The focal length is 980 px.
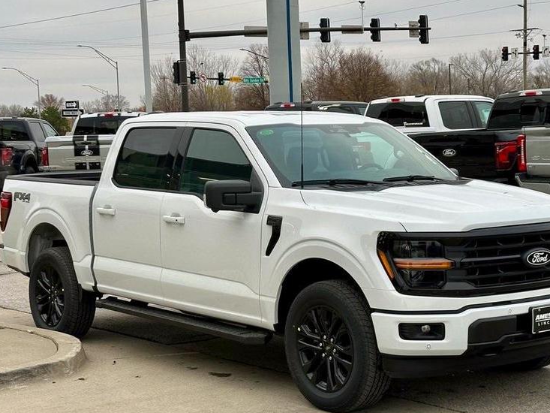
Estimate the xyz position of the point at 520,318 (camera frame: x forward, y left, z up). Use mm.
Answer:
(5790, -1456, -661)

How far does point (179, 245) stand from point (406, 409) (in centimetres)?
211

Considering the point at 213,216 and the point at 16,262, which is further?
the point at 16,262

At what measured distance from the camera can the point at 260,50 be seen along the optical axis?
232 feet

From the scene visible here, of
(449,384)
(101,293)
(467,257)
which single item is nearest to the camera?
(467,257)

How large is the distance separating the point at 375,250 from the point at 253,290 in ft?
3.85

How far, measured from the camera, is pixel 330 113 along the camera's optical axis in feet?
25.3

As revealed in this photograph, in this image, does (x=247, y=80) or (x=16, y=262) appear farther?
(x=247, y=80)

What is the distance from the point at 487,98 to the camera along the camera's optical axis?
64.2 feet

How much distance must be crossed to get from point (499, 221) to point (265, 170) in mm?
1693

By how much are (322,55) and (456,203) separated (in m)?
70.9

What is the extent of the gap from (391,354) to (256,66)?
2720 inches

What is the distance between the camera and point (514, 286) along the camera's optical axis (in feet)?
19.2

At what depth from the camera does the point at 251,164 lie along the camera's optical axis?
22.4 ft

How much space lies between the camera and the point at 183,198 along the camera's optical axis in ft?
23.8

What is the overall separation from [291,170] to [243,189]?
43 cm

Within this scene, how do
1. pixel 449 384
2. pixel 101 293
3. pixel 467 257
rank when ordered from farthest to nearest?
pixel 101 293, pixel 449 384, pixel 467 257

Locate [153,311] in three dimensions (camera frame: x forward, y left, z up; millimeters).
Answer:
(7662, 944, -813)

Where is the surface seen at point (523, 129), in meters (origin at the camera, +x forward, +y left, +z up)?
(13.89, -3.54, 1.10)

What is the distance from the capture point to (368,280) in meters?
5.79

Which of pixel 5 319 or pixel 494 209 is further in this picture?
pixel 5 319

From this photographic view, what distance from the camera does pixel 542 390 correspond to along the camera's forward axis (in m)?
6.50

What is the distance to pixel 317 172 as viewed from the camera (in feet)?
22.4
